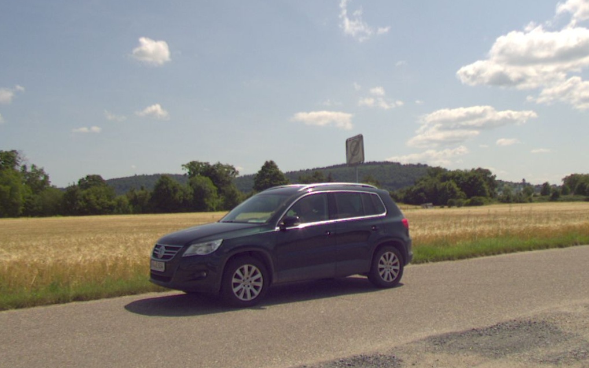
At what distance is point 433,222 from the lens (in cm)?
971

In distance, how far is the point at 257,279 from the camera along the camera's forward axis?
25.5ft

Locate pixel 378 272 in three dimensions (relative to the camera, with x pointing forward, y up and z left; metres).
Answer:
(9.08, -1.37, -1.35)

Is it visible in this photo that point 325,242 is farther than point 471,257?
No

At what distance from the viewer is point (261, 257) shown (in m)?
7.83

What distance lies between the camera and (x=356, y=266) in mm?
8715

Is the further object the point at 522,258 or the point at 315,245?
the point at 522,258

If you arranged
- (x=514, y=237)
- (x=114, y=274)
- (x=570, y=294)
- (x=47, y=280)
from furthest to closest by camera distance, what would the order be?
1. (x=514, y=237)
2. (x=114, y=274)
3. (x=47, y=280)
4. (x=570, y=294)

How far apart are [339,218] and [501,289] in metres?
2.73

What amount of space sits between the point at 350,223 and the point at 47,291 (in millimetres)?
5396

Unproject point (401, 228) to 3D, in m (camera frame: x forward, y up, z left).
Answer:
(9.28, -0.70, -1.75)

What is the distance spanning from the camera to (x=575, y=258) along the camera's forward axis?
13283mm

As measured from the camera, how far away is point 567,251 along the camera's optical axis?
1510 centimetres

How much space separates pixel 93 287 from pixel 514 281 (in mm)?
6938

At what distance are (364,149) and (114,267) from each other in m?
5.96

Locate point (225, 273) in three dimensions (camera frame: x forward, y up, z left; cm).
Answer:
(791, -119, 93)

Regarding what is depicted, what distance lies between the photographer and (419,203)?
9783 mm

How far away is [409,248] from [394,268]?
1.51ft

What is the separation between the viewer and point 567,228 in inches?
753

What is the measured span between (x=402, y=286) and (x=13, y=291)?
6.47 meters

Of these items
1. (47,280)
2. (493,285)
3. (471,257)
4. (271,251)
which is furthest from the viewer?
(471,257)

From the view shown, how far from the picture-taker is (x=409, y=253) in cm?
939
